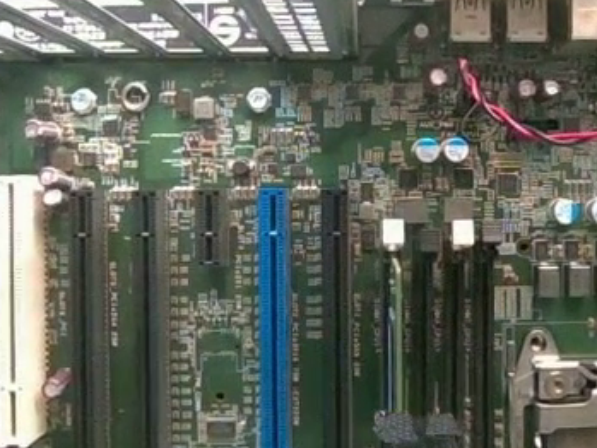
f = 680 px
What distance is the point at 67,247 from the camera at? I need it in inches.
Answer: 9.4
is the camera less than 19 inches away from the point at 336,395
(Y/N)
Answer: Y
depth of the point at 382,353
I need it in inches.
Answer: 9.1
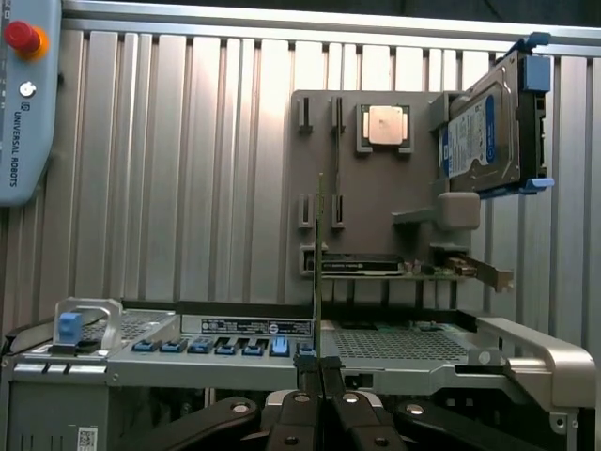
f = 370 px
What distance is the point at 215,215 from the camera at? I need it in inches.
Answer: 16.6
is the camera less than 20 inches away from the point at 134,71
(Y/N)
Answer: Y
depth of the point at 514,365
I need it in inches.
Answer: 10.5
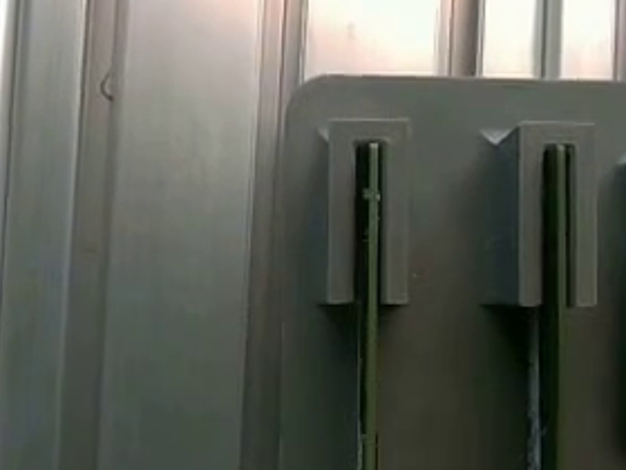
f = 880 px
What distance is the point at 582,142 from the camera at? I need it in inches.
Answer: 6.6
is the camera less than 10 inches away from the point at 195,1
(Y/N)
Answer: Y
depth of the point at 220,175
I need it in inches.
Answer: 7.7
